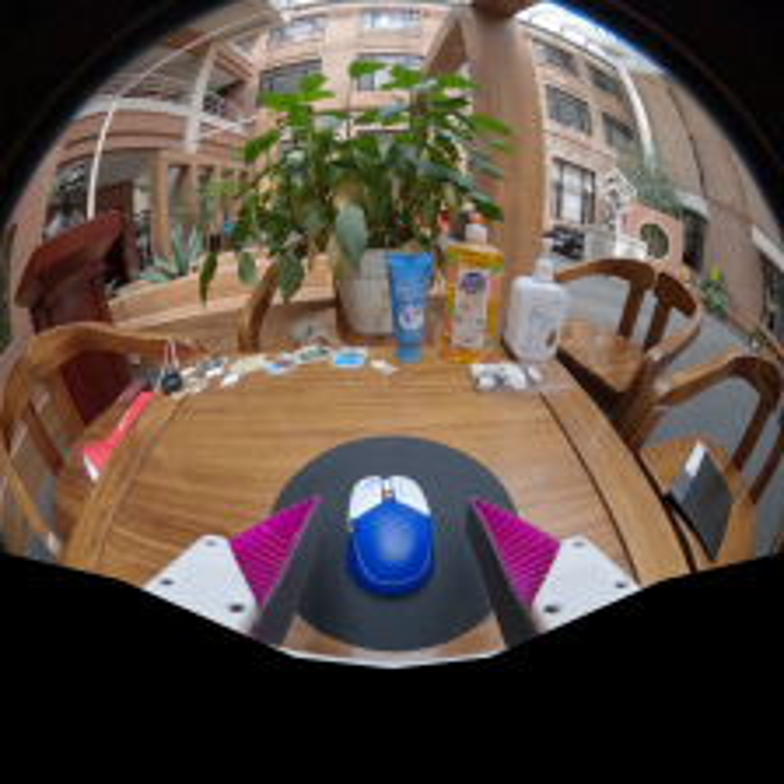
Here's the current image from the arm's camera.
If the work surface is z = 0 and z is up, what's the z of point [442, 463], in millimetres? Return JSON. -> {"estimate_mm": 0}
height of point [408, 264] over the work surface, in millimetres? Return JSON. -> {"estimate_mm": 142}
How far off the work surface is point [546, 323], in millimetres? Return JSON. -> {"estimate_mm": 69}
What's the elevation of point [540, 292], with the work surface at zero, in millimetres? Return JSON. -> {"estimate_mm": 116}
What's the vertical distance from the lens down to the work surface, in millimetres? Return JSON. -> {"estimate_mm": 229}
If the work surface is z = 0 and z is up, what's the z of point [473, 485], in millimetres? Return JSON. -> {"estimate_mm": 0}
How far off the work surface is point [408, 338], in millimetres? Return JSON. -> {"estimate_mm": 35}
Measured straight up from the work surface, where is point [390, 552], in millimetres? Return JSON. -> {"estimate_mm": 41}
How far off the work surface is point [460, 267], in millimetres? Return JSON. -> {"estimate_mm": 142}
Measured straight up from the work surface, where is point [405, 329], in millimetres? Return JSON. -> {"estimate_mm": 50}
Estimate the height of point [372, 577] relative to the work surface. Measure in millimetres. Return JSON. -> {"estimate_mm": 29}
